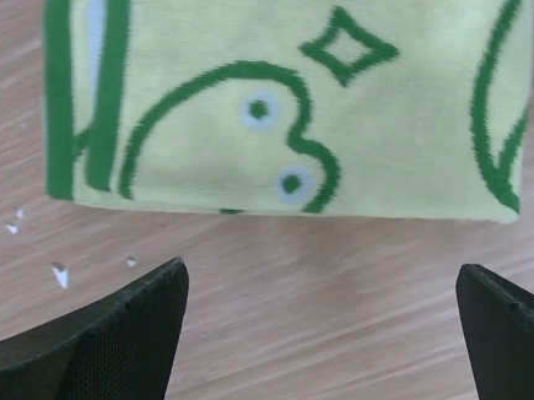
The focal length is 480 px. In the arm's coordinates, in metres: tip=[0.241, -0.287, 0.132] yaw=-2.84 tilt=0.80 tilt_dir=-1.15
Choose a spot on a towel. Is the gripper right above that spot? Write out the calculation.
Towel: at (365, 95)
Going straight down, the gripper lands at: (354, 231)
Offset right in the picture ≈ 0.006 m
Offset up in the picture ≈ 0.072 m
Picture right, in the arm's axes = (cos(yaw), sin(yaw)) = (cos(-2.84), sin(-2.84)) = (-0.955, -0.297)
Picture up, in the arm's axes = (-sin(yaw), cos(yaw)) = (0.297, -0.955)
Move = offset right × picture right + offset up × picture up = 0.006 × (-0.955, -0.297) + 0.072 × (0.297, -0.955) = (0.016, -0.071) m
New position = tip + move = (0.241, -0.287) + (0.016, -0.071) = (0.257, -0.358) m
Length of the move = √(0.016² + (-0.071)²) = 0.073 m
Lined up (within 0.02 m)? 0.073 ≥ 0.02, so no
